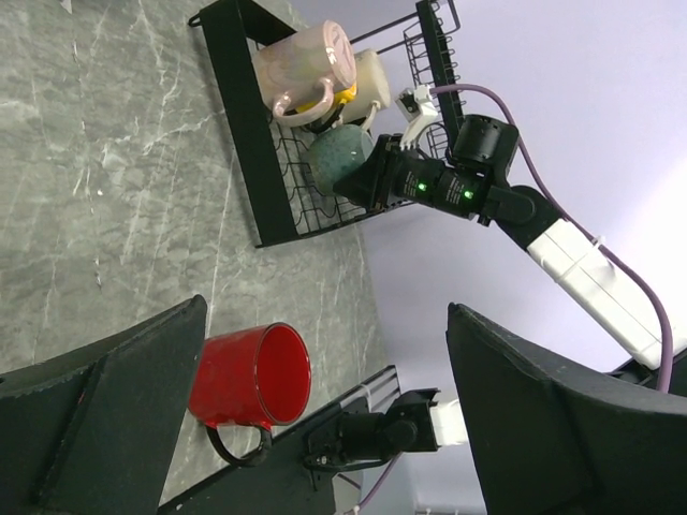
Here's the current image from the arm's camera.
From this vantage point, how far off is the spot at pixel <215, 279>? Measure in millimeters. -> 441
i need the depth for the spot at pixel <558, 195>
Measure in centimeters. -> 76.4
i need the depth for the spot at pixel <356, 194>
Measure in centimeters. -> 57.8
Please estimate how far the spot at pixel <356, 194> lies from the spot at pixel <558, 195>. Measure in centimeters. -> 42.0
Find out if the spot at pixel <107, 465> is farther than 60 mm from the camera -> yes
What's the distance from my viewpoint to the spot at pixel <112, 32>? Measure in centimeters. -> 38.3
